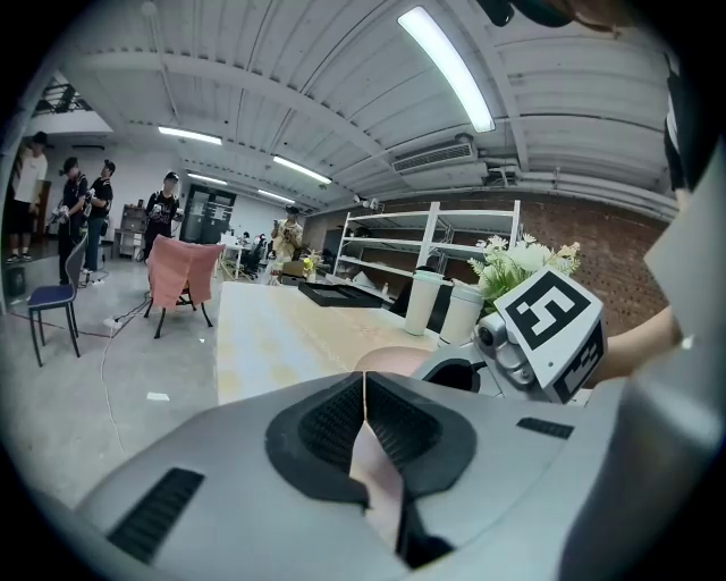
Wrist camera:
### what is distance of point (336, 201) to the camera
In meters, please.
5.020 meters.

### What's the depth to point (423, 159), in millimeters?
2069 millimeters.

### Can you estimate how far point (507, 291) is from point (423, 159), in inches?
104.7 inches.

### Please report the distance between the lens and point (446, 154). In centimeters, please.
179.9 centimeters.

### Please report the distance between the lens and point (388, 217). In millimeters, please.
2701 millimeters.

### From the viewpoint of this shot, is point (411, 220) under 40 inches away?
No.

